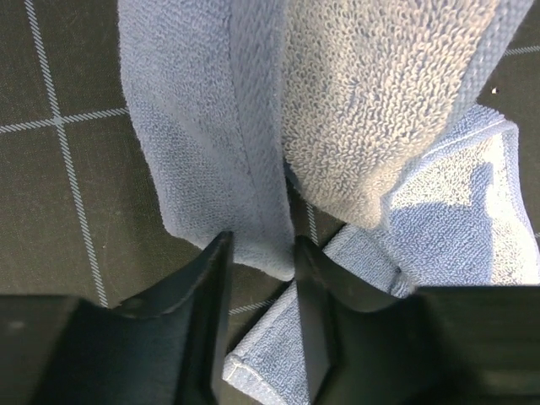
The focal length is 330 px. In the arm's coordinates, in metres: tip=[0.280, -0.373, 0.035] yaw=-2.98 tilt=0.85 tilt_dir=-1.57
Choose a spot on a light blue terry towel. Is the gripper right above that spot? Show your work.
Light blue terry towel: at (454, 228)
Spot straight below the gripper: (263, 244)
Offset right in the image ≈ 0.088 m
Offset up in the image ≈ 0.007 m
Image right, in the arm's axes = (cos(yaw), sin(yaw)) = (cos(-2.98), sin(-2.98)) = (-0.987, -0.161)
Image up, in the arm's axes = (-sin(yaw), cos(yaw)) = (0.161, -0.987)
Move = offset right × image right + offset up × image up = 0.088 × (-0.987, -0.161) + 0.007 × (0.161, -0.987) = (-0.086, -0.021) m
Target = tip + move = (0.280, -0.373) + (-0.086, -0.021) = (0.194, -0.394) m
Distance to move = √((-0.086)² + (-0.021)²) = 0.089 m
Lined up (within 0.02 m)? 0.089 ≥ 0.02, so no
